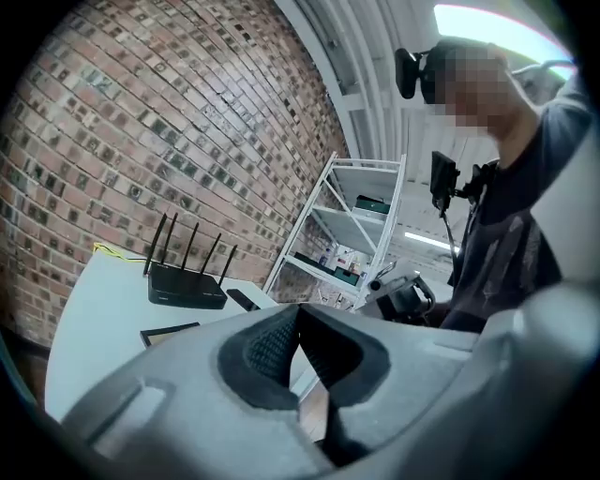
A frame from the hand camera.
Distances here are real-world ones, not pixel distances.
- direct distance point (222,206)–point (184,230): 20.5 cm
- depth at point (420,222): 274.4 cm
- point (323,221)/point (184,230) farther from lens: point (323,221)
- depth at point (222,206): 62.2 cm
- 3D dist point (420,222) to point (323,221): 300.3 cm
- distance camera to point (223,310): 42.8 cm
